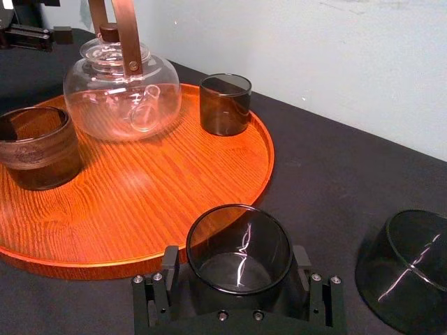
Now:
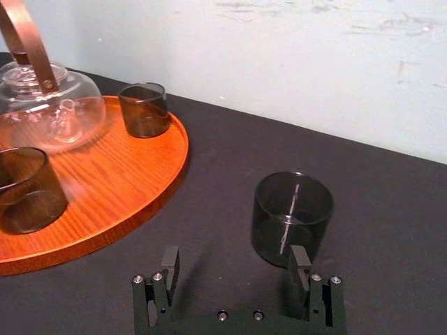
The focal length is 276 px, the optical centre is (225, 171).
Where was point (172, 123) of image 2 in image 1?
[252, 123]
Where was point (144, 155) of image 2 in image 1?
[221, 155]
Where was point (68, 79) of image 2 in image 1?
[150, 62]
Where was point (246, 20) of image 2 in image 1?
[356, 12]
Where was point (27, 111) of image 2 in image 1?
[105, 93]
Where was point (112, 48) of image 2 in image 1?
[188, 34]
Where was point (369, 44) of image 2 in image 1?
out of view
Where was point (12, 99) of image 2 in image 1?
[93, 78]
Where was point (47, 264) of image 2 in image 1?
[118, 275]
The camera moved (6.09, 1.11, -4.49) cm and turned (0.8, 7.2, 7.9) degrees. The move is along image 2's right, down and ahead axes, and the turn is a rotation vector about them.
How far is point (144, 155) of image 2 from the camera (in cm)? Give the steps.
Match in image 1: (221, 155)
Lens distortion: small
Corrected for the turn = (221, 155) rotated by (-0.8, -7.2, -7.9) degrees = (184, 162)
Parallax in x = 184 − 144 = 40 px
Pixels from centre = 184 − 225 = -41 px
Depth = (focal length × move right − pixels from centre × move ahead) / parallax = (276 × 6.09 − (-41) × (-4.49)) / 40 = (1680.84 − 184.09) / 40 = 1496.75 / 40 = 37.4 cm
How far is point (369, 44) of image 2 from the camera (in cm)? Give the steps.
Match in image 1: out of view, so can't triangulate
Depth ≈ 34.5 cm
